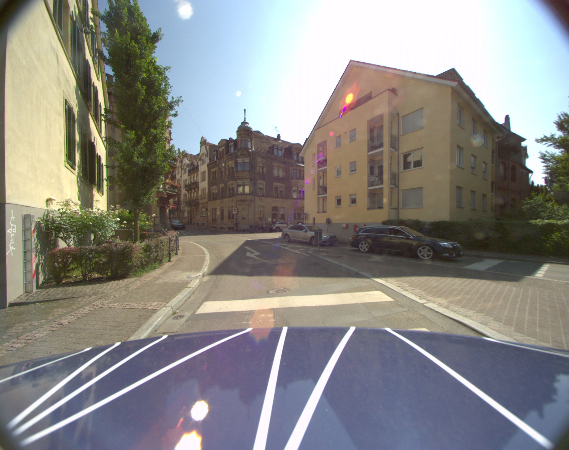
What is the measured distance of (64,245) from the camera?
498cm

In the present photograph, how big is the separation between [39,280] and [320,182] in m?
21.6

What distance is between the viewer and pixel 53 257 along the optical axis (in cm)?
435

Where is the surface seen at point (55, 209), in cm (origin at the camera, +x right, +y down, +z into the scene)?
(-542, -42, 471)

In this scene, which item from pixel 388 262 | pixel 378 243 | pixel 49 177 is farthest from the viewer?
pixel 378 243

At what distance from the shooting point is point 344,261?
8.12 m

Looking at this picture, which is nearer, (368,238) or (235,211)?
(368,238)

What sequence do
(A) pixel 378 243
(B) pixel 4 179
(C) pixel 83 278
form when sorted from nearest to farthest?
(B) pixel 4 179 → (C) pixel 83 278 → (A) pixel 378 243

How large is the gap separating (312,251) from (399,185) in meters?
9.23

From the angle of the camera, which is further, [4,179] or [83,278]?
[83,278]

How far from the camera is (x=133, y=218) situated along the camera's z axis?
9536 millimetres

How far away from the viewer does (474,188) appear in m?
15.6

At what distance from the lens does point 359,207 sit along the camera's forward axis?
16.6m

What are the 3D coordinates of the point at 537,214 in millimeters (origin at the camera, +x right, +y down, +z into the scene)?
(16887, -881, 13369)

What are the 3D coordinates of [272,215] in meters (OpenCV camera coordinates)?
(-2.15, -1.85, 32.26)

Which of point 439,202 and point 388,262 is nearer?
point 388,262

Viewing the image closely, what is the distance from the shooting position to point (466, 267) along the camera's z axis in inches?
292

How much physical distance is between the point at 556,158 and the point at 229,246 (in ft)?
78.2

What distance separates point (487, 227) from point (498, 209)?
1462 cm

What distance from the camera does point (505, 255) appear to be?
9.80m

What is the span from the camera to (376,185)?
52.5 feet

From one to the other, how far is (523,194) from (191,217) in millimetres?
52277

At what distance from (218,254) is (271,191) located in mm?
22681
